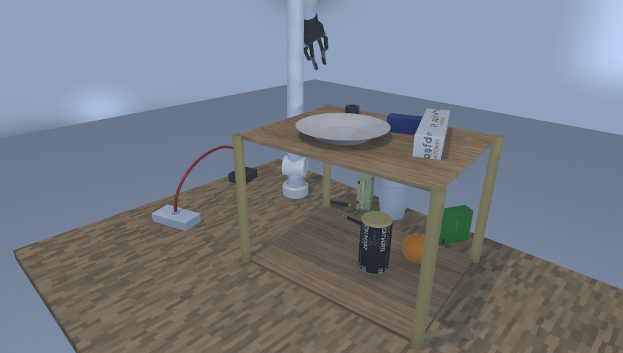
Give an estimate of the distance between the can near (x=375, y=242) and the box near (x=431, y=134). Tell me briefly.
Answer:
Going straight from the can near (x=375, y=242) to the box near (x=431, y=134) covers 10.3 in.
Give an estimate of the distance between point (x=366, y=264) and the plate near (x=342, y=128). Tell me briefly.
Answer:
Going straight from point (x=366, y=264) to the plate near (x=342, y=128) covers 11.4 in.
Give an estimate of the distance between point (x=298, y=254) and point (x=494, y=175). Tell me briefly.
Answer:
Going straight from point (x=298, y=254) to point (x=494, y=175) covers 17.9 in.
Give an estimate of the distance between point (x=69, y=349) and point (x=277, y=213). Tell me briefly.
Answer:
Going straight from point (x=69, y=349) to point (x=277, y=213) covers 47.2 in.
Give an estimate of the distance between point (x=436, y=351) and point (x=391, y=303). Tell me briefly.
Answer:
Going straight from point (x=436, y=351) to point (x=391, y=303) covers 4.9 in.
